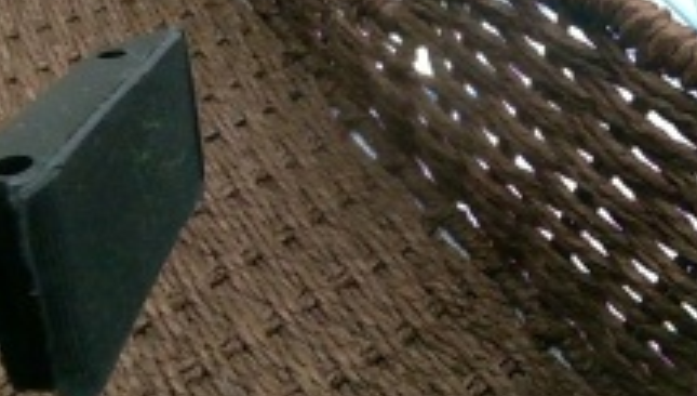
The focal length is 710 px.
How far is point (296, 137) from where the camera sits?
266 millimetres

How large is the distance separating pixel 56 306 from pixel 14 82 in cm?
24.5

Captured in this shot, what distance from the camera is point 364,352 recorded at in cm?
21.5

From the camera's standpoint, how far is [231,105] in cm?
27.8

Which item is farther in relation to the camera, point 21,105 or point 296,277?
point 21,105

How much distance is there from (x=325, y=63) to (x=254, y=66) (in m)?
0.033

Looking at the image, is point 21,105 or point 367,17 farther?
point 21,105

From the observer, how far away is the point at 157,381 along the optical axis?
8.39 inches

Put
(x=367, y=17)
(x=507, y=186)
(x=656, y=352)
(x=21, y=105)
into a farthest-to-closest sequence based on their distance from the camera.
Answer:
(x=21, y=105)
(x=367, y=17)
(x=507, y=186)
(x=656, y=352)

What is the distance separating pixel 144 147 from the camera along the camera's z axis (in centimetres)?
8.7

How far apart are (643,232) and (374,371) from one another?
0.091m

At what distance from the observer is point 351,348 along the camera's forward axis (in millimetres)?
216

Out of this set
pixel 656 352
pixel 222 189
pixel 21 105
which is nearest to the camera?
pixel 656 352

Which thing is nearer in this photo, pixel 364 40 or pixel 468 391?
pixel 468 391

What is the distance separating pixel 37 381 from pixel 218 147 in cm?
19.3

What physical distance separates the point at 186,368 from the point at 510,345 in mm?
95

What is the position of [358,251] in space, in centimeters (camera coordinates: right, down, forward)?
(0.4, 1.7, 23.7)

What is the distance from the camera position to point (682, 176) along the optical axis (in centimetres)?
14.1

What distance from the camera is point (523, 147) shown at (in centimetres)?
18.3

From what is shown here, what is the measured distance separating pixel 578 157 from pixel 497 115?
0.030 metres

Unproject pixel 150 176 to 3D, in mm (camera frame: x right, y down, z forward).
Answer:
(-24, -3, 89)

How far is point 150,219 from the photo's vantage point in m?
0.090

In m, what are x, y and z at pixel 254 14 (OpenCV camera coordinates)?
(-0.040, -0.080, 0.309)
